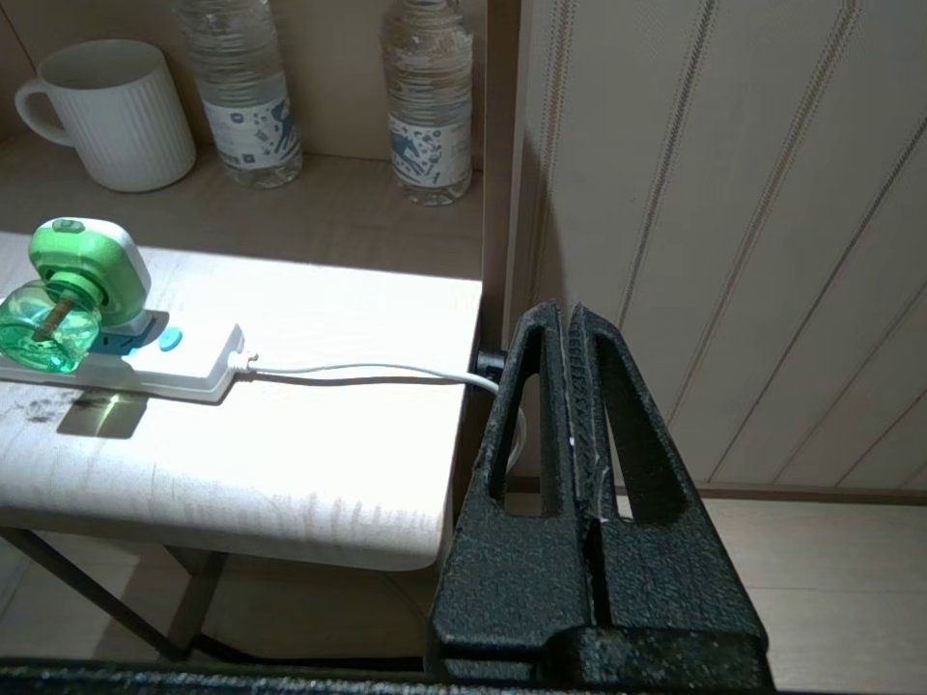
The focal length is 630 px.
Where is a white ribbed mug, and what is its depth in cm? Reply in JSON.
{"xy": [126, 85], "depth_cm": 47.1}
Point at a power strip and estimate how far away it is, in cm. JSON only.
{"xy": [173, 368], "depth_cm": 37.3}
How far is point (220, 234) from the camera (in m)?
0.494
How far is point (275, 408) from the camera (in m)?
0.389
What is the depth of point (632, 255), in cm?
70.4
